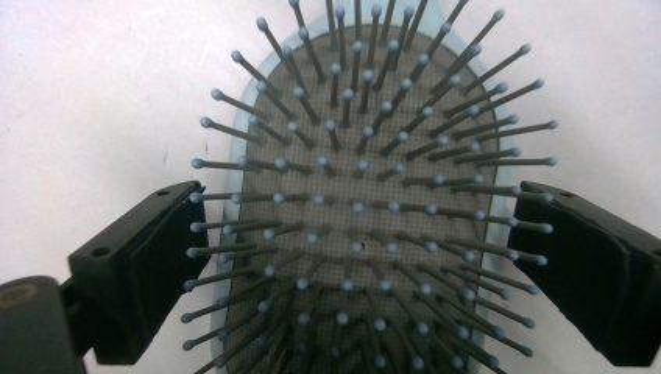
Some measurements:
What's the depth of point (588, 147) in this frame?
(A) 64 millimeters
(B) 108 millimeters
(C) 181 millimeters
B
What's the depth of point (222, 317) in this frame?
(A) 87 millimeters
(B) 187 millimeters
A
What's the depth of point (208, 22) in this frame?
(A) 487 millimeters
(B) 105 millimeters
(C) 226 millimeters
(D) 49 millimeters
B
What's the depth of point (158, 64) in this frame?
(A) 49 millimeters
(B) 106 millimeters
B
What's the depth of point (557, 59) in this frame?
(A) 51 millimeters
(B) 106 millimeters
B
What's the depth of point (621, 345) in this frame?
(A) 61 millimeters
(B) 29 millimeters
A
